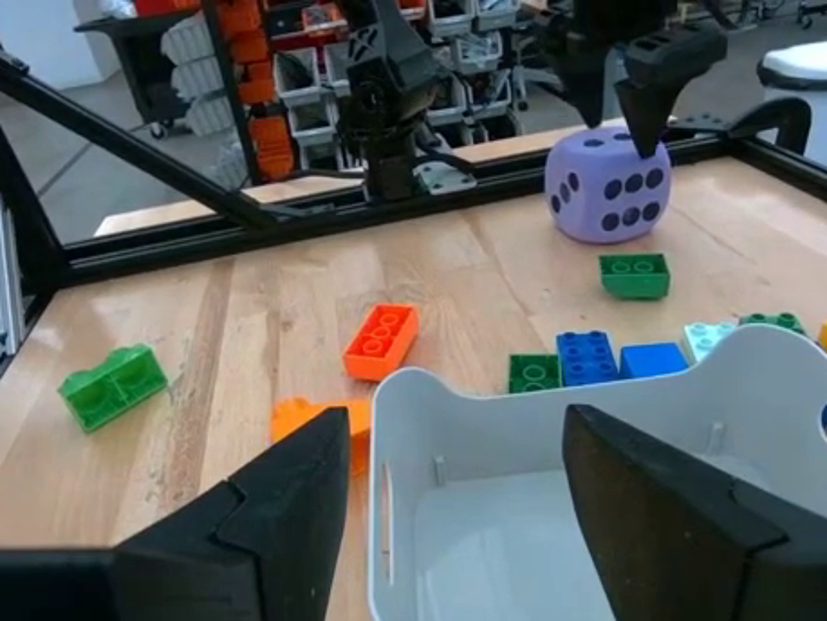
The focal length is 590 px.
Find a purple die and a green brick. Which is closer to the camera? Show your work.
Purple die: at (605, 188), depth ≈ 46.4 cm
Green brick: at (103, 390), depth ≈ 39.7 cm
Comparison: 39.7 < 46.4
Answer: green brick
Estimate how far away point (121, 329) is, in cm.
50.5
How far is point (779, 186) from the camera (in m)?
0.549
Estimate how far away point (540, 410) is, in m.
0.287
